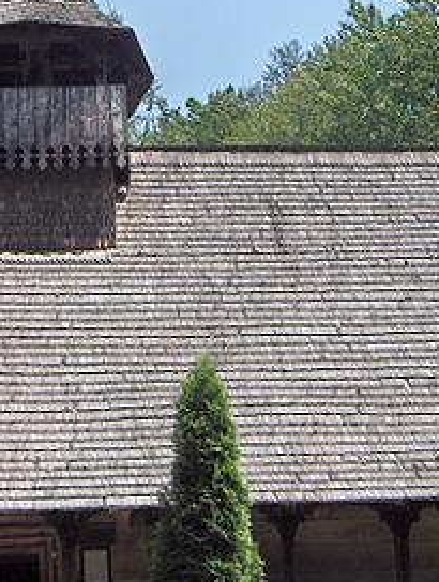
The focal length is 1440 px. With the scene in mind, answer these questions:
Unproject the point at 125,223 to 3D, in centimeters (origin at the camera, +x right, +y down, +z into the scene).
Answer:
(-130, -93, 1978)

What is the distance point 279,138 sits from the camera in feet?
138

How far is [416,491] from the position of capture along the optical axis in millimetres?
16084

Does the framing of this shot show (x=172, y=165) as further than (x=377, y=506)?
Yes

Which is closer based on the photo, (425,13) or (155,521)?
(155,521)

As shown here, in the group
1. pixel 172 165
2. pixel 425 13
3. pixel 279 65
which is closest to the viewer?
pixel 172 165

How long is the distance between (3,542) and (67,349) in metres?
2.39

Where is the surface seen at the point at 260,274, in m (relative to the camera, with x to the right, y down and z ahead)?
(0.54, -0.22, 19.11)

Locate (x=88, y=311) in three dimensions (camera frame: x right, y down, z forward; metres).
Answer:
(-1.65, 0.26, 18.24)

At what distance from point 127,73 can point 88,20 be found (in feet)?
4.36

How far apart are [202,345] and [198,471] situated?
400 centimetres

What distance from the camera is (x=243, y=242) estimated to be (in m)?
19.7

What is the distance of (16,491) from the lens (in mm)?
15690

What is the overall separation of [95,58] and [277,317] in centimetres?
483

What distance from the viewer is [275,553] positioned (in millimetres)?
17441

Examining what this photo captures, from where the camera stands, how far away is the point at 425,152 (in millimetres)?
21679

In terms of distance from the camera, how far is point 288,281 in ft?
62.5

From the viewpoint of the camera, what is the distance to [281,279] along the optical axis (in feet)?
62.5

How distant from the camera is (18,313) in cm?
1807

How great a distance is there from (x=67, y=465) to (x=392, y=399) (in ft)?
13.2

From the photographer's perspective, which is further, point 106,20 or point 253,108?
point 253,108

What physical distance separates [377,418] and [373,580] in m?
2.09

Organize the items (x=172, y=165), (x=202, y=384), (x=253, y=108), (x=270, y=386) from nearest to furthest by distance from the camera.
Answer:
(x=202, y=384)
(x=270, y=386)
(x=172, y=165)
(x=253, y=108)
